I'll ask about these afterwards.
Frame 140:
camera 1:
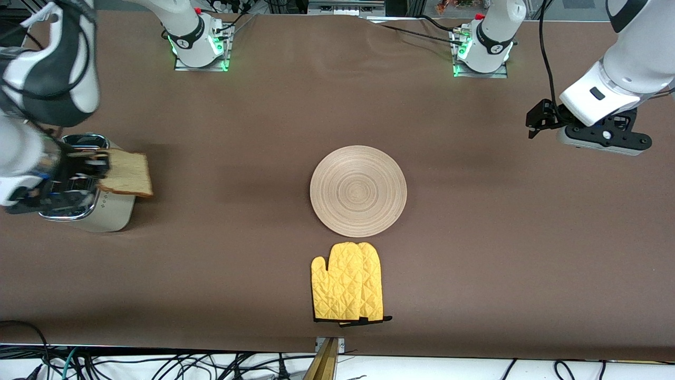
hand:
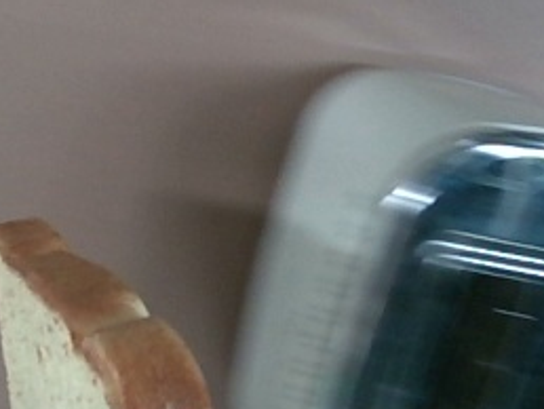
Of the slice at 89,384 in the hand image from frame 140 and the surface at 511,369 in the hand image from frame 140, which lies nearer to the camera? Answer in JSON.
{"result": "slice at 89,384 in the hand image from frame 140"}
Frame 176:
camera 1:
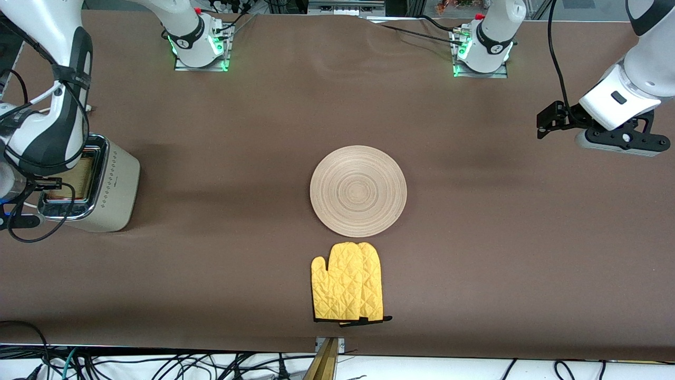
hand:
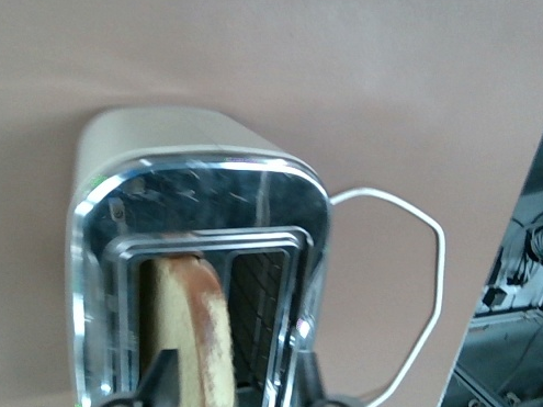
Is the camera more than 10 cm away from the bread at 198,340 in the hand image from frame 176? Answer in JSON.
{"result": true}
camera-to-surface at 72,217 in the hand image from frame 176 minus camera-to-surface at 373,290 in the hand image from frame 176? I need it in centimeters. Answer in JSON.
{"result_cm": -34.8}
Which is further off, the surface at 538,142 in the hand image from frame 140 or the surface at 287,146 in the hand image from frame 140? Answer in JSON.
{"result": "surface at 287,146 in the hand image from frame 140"}
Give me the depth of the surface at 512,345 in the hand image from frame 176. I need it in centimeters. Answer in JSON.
{"result_cm": 214.3}
